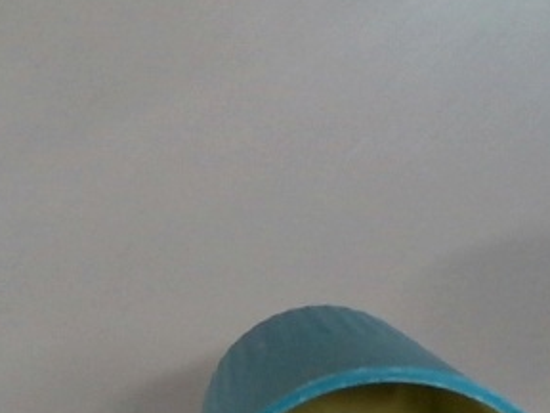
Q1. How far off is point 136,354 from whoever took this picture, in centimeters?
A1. Estimated at 36.7 centimeters.

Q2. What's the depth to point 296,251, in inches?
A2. 14.3 inches from the camera.

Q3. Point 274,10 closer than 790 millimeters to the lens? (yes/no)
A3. yes

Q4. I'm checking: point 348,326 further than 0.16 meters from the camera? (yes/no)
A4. yes

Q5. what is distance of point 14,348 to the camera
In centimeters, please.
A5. About 36.8 centimeters.

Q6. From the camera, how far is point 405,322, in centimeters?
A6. That's 36.3 centimeters.

